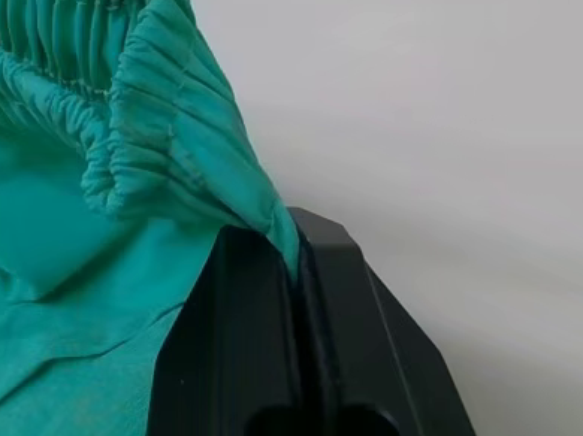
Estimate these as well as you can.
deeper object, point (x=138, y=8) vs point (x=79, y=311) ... point (x=79, y=311)
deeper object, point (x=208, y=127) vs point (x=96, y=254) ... point (x=96, y=254)
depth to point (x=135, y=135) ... 76 millimeters
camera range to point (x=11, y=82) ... 84 millimeters
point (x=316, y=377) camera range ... 66 millimeters
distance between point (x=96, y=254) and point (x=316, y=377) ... 71 millimeters
